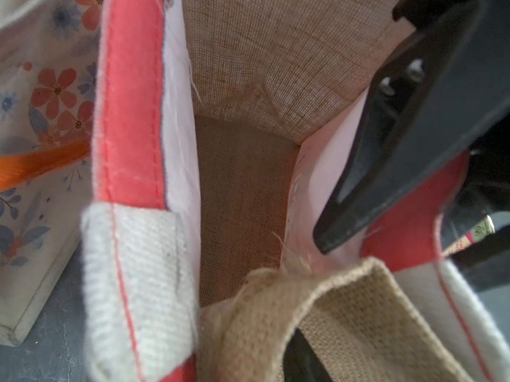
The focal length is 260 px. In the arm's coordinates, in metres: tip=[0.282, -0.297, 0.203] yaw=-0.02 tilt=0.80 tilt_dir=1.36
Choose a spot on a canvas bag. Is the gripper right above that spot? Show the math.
Canvas bag: at (287, 31)
Spot straight below the gripper: (240, 334)
Error right in the image ~ 0.042 m
Error up in the image ~ 0.180 m
Image right, in the arm's axes = (cos(yaw), sin(yaw)) = (cos(-0.02), sin(-0.02)) = (1.000, -0.020)
Image up, in the arm's axes = (-sin(yaw), cos(yaw)) = (0.020, 1.000)
Move = error right * image right + error up * image up = 0.042 * (1.000, -0.020) + 0.180 * (0.020, 1.000) = (0.046, 0.179) m
Target = tip + move = (0.282, -0.297) + (0.046, 0.179) = (0.328, -0.118) m
Distance to move = sqrt(0.046**2 + 0.179**2) = 0.185 m
Lined up (within 0.02 m)? 0.185 >= 0.02, so no
